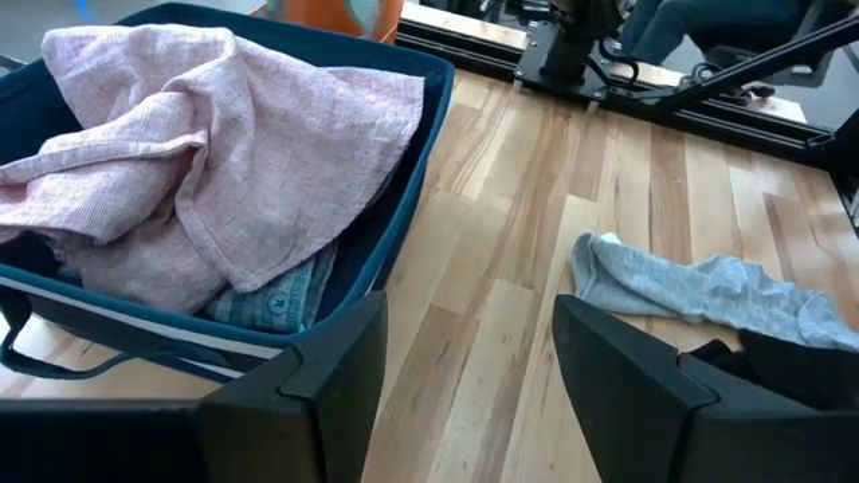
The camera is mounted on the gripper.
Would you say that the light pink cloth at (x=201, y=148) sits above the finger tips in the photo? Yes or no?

Yes

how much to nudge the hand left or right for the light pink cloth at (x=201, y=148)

14.6 centimeters left

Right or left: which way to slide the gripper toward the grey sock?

Right

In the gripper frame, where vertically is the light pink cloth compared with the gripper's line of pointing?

2.2 centimeters up

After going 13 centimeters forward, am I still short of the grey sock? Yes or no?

Yes

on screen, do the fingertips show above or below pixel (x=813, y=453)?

Above

